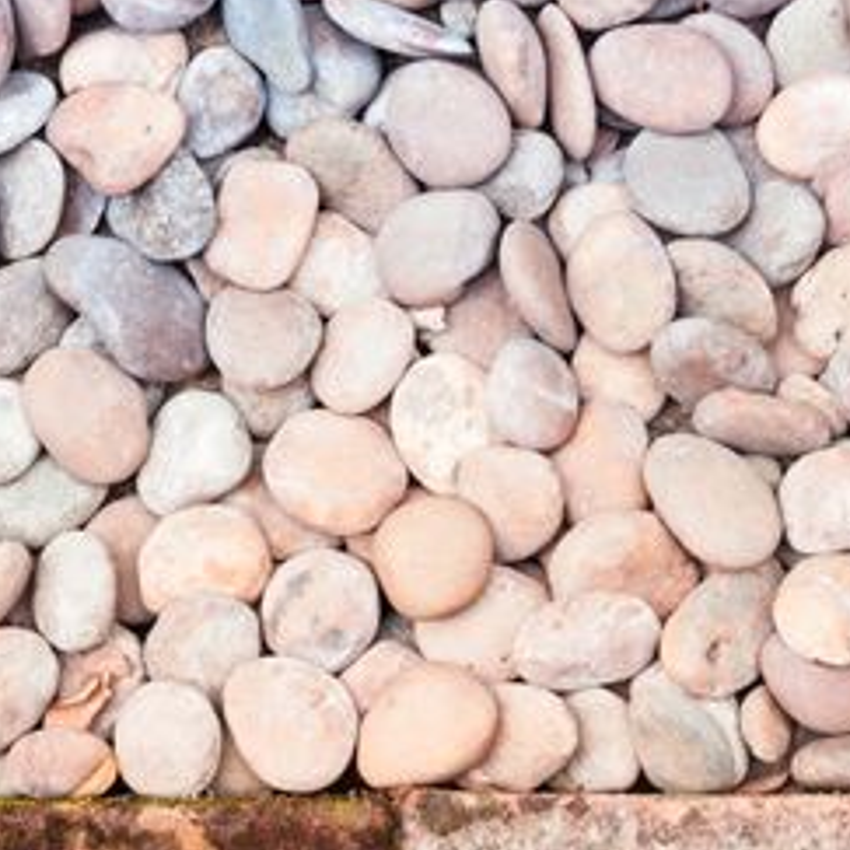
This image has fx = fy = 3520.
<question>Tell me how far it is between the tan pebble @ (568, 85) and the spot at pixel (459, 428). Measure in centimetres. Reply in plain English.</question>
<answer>Straight-line distance, the tan pebble @ (568, 85) to the spot at pixel (459, 428): 7 centimeters.</answer>
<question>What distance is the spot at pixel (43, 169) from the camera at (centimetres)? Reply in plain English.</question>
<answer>The range from the camera to the spot at pixel (43, 169) is 66 centimeters.</answer>
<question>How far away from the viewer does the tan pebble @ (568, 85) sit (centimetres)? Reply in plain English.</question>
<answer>Seen from the camera, the tan pebble @ (568, 85) lies at a depth of 67 centimeters.</answer>
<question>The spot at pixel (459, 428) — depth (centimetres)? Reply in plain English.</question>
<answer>Along the camera's viewing axis, the spot at pixel (459, 428) is 66 centimeters out.</answer>
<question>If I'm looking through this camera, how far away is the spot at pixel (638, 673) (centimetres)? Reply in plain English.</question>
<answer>The spot at pixel (638, 673) is at a depth of 66 centimeters.</answer>
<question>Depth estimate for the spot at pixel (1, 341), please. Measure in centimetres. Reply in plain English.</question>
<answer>From where the picture was taken, the spot at pixel (1, 341) is about 66 centimeters away.</answer>
